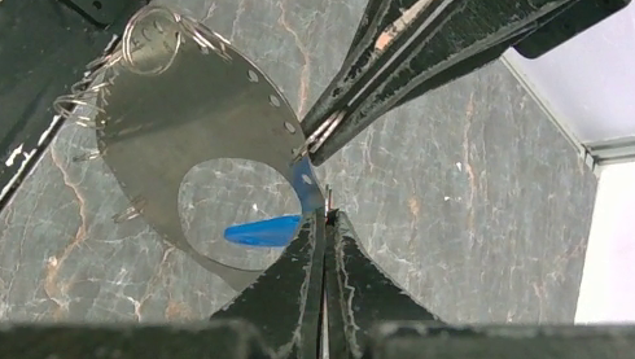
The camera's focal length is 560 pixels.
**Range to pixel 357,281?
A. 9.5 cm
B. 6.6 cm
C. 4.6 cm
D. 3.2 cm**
A

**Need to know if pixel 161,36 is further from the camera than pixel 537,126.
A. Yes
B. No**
B

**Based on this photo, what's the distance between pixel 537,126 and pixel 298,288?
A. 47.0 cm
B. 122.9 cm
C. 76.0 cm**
C

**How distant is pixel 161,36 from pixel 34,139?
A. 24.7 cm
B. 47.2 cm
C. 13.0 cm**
A

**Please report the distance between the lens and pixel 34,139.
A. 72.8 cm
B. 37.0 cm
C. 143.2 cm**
B

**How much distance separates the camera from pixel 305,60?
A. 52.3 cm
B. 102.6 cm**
A

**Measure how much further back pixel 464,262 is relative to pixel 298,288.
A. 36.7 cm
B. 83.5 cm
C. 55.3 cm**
C

